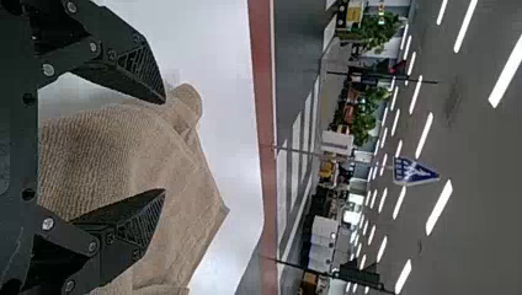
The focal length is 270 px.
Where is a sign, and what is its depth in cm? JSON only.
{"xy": [411, 173], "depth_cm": 302.9}
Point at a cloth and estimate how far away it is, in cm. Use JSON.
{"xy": [120, 150], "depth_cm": 24.7}
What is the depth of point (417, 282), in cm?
512.2
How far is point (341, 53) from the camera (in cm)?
906.1
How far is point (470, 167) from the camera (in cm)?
383.5
